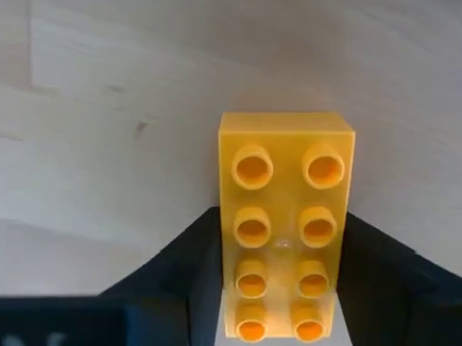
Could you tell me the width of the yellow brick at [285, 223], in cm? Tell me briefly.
Maybe 2.9 centimeters.
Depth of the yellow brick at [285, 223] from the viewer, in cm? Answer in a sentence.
The yellow brick at [285, 223] sits about 8.2 centimeters away.
